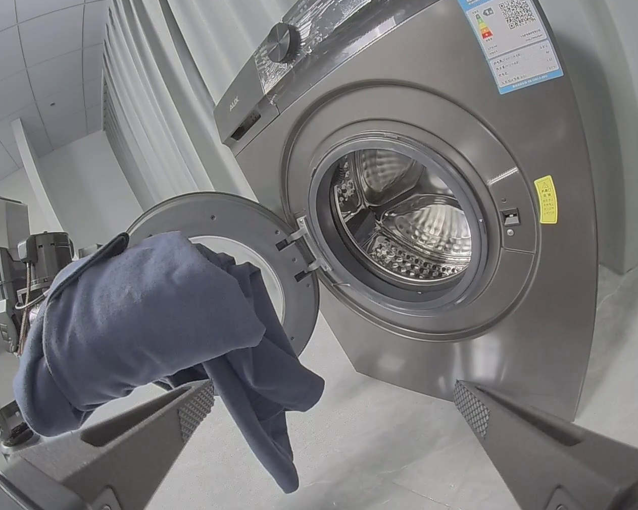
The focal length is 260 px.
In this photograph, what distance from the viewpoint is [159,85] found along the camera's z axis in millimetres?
1237

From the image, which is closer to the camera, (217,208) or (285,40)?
(285,40)

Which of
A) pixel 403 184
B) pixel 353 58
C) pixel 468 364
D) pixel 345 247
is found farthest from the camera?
pixel 403 184

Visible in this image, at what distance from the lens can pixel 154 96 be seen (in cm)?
132.4

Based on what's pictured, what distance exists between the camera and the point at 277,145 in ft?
1.488

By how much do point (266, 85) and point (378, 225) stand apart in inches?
20.21

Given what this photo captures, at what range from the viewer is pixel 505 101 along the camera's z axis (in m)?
0.201

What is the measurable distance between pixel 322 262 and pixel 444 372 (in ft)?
1.158

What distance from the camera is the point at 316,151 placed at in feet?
1.366

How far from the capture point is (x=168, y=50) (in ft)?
3.807

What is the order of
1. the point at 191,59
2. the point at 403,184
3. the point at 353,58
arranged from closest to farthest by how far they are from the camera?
the point at 353,58 → the point at 403,184 → the point at 191,59

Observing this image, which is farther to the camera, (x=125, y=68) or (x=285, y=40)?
(x=125, y=68)

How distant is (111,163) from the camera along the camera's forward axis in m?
3.223

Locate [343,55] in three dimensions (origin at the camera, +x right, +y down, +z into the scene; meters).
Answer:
(0.029, -0.251, 0.278)

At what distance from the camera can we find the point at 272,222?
0.512 metres

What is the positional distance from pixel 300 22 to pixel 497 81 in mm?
262

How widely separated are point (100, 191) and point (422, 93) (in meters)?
4.454

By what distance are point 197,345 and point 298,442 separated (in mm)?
666

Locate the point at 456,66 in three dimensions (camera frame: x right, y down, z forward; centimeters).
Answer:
(14.0, -19.4, 21.2)

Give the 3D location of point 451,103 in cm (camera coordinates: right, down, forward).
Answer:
(14.4, -16.5, 24.1)

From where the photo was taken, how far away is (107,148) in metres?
3.204

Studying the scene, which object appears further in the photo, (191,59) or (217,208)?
(191,59)

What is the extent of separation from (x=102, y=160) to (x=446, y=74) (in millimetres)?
4653
